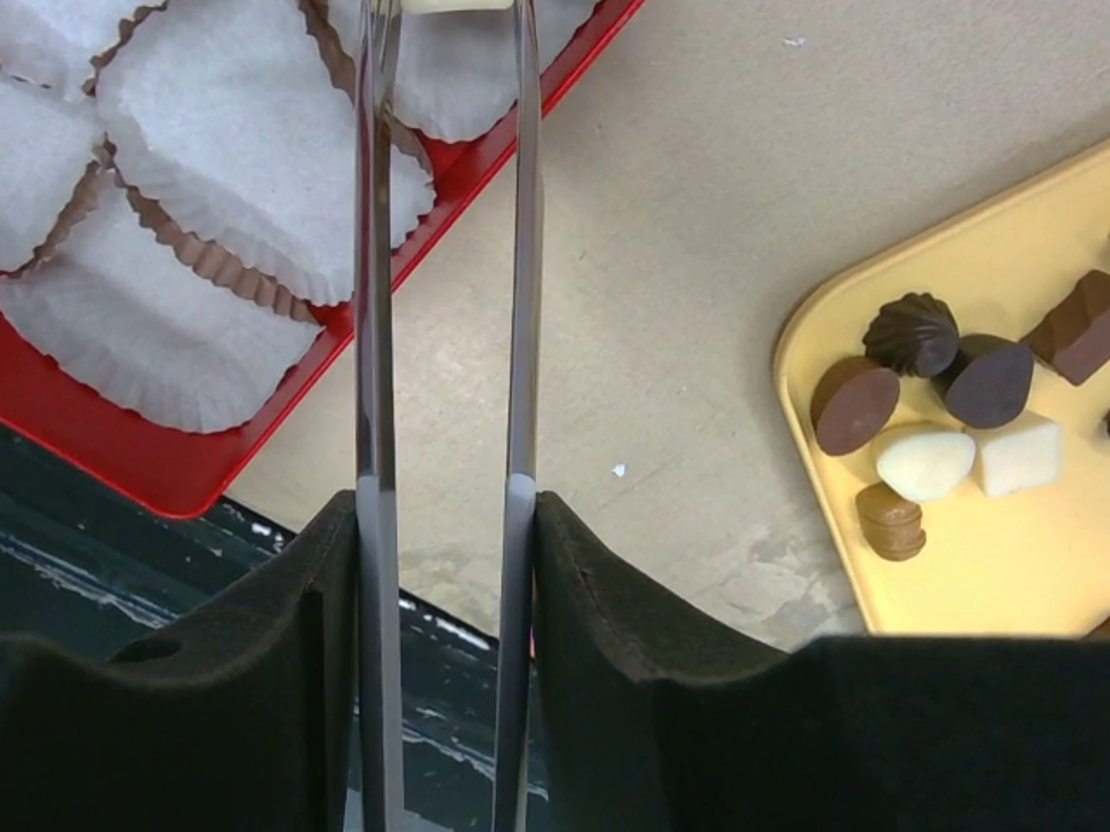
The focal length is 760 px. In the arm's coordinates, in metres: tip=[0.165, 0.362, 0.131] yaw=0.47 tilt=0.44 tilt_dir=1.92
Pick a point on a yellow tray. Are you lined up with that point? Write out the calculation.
Yellow tray: pixel (1057, 553)
Where the gripper would land: (432, 319)
Gap right in the picture ≈ 0.267 m
Gap up in the picture ≈ -0.110 m
Picture right, in the arm's axes = (cos(yaw), sin(yaw)) = (cos(0.47), sin(0.47)) = (0.892, 0.453)
Picture up, in the arm's axes = (-sin(yaw), cos(yaw)) = (-0.453, 0.892)
Move = gap right · picture right + gap up · picture up = 0.267 · (0.892, 0.453) + (-0.110) · (-0.453, 0.892) = (0.288, 0.023) m
Goal = tip + move = (0.165, 0.362) + (0.288, 0.023) = (0.453, 0.385) m
Length of the move = √(0.288² + 0.023²) = 0.289 m
Lined up (within 0.02 m)? 0.289 ≥ 0.02, so no
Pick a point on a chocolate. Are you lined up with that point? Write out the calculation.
Chocolate: pixel (1109, 307)
Where the gripper would land: (432, 319)
Gap right in the picture ≈ 0.221 m
Gap up in the picture ≈ 0.008 m
Picture right, in the arm's axes = (cos(yaw), sin(yaw)) = (cos(0.47), sin(0.47)) = (0.892, 0.453)
Picture up, in the arm's axes = (-sin(yaw), cos(yaw)) = (-0.453, 0.892)
Move = gap right · picture right + gap up · picture up = 0.221 · (0.892, 0.453) + 0.008 · (-0.453, 0.892) = (0.194, 0.107) m
Goal = tip + move = (0.165, 0.362) + (0.194, 0.107) = (0.359, 0.469) m
Length of the move = √(0.194² + 0.107²) = 0.222 m
Lined up (within 0.02 m)? 0.222 ≥ 0.02, so no
